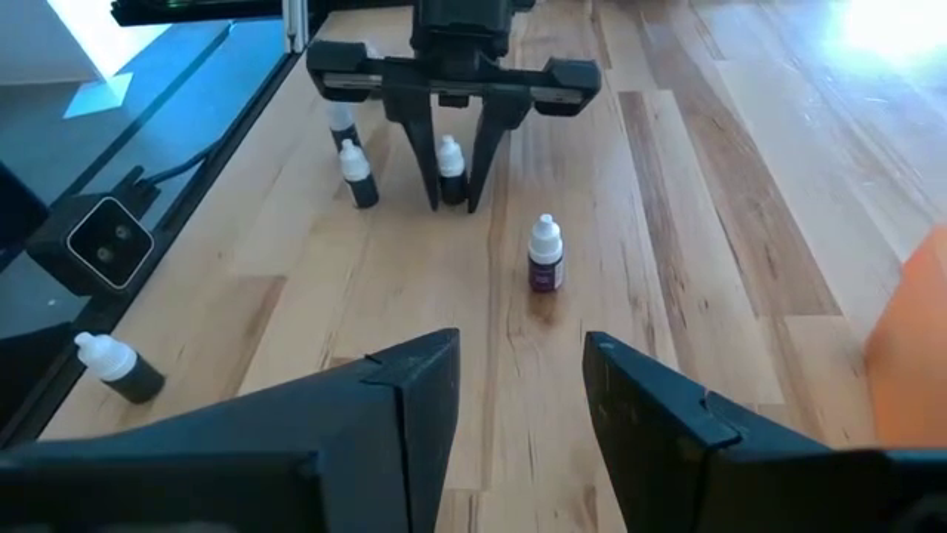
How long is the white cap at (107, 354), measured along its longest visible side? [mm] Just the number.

26

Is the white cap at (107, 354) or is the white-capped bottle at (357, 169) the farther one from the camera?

white-capped bottle

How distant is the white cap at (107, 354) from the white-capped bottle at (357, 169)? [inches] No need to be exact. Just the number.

7

